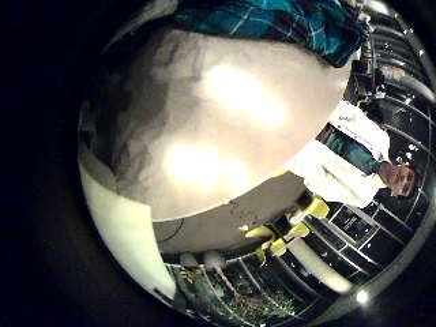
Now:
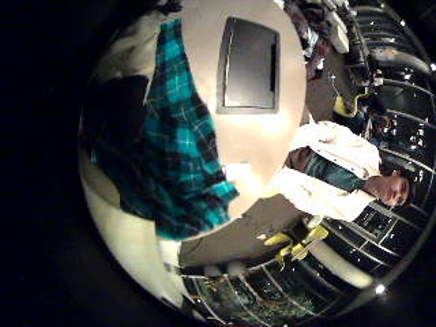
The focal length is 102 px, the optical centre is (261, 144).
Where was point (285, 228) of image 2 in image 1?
[268, 221]
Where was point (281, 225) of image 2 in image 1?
[265, 217]
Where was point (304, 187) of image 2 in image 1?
[322, 164]
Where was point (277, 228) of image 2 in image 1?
[261, 220]
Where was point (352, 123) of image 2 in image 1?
hidden
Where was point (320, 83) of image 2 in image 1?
hidden
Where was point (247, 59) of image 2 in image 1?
out of view
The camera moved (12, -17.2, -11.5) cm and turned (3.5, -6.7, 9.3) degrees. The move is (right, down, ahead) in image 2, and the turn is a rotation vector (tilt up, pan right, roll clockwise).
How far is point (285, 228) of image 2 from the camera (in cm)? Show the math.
Same point in image 1: (268, 221)
Lens distortion: too large to triangulate
Estimated depth ≈ 199.5 cm
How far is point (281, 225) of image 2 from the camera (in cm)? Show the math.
Same point in image 1: (265, 217)
Lens distortion: too large to triangulate
Estimated depth ≈ 185.2 cm
